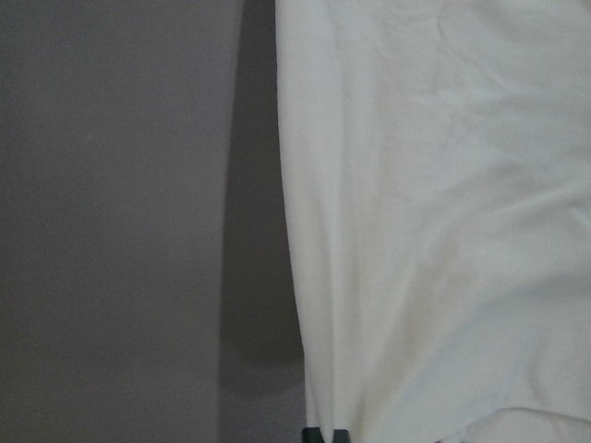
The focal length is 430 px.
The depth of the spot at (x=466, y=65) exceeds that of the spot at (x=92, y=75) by 0.03 meters.
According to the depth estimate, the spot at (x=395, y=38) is 0.22 meters from the camera.
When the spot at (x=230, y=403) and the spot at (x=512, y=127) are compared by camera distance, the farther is the spot at (x=512, y=127).
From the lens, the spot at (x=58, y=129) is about 0.19 meters away.
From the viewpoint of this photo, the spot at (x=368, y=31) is 0.21 meters away.
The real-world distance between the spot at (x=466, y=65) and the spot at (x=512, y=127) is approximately 0.04 meters.
